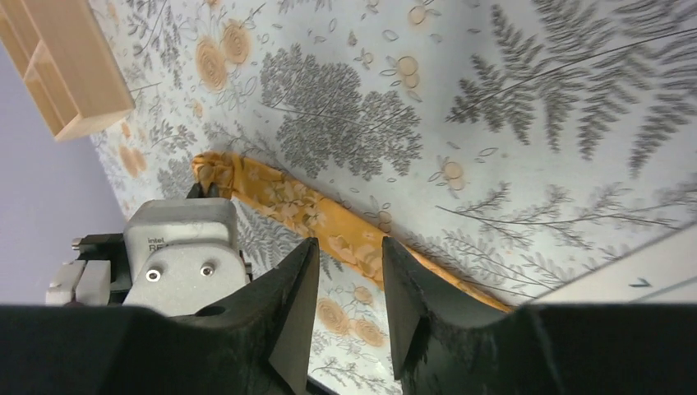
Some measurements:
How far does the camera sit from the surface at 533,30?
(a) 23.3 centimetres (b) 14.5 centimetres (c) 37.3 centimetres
(b)
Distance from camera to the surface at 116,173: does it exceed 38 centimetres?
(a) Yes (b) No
(a)
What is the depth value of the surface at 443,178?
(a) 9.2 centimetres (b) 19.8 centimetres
(b)
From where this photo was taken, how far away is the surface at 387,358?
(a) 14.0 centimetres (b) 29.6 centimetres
(b)
